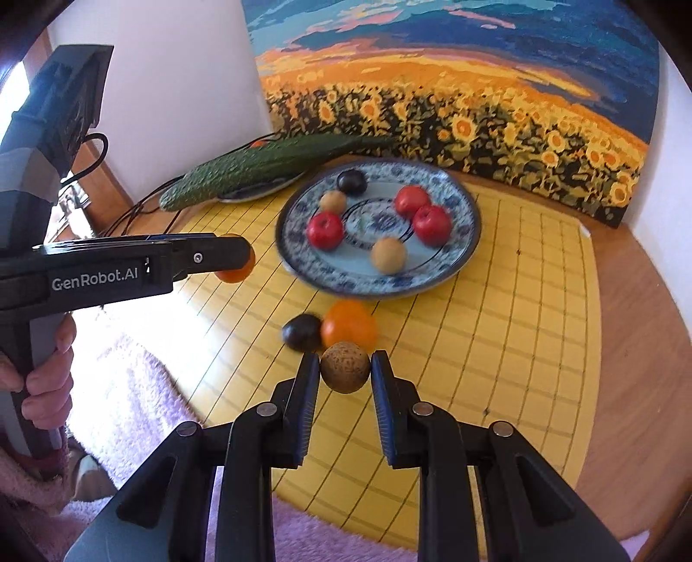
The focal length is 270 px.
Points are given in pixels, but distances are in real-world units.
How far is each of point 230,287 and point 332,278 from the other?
0.321ft

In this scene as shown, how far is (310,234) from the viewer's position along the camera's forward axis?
0.202 meters

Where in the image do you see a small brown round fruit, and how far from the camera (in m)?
(345, 366), 0.112 m

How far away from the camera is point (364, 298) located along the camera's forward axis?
167 millimetres

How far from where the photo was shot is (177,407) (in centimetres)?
15.1

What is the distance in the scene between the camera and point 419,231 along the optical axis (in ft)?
0.616

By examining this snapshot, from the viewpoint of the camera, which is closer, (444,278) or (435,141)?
(444,278)

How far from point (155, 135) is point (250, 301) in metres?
0.410

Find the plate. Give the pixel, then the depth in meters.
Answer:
(440,258), 0.189 meters

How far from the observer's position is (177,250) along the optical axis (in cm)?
9.8

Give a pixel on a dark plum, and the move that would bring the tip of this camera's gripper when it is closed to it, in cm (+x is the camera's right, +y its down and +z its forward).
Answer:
(302, 332), offset (-2.8, -1.1, 3.0)

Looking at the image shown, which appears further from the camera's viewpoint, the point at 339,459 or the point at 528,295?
the point at 528,295

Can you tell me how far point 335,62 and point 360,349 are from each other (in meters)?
0.309

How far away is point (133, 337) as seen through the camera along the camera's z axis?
8.34 inches

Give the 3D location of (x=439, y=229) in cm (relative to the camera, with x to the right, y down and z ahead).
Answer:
(6.6, -4.3, 18.0)

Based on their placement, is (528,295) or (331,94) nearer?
(528,295)

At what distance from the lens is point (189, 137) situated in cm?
35.6

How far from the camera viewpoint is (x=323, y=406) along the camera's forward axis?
6.01 inches

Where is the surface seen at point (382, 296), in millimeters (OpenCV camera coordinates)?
(23, 4, 166)

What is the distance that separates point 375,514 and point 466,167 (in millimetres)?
327

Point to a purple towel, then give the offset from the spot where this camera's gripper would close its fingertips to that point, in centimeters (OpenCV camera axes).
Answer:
[130, 389], offset (-19.5, 5.3, 3.7)
